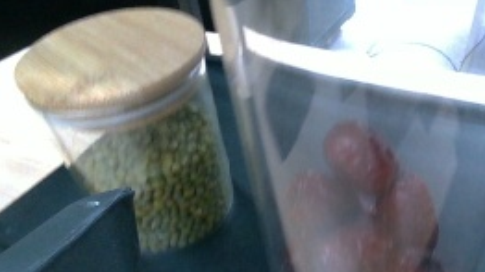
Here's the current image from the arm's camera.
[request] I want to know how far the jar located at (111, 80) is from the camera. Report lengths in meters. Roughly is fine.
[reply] Approx. 0.13 m.
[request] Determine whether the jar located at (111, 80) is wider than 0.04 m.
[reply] Yes.
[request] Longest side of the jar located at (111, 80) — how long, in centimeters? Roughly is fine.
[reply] Approx. 10 cm.
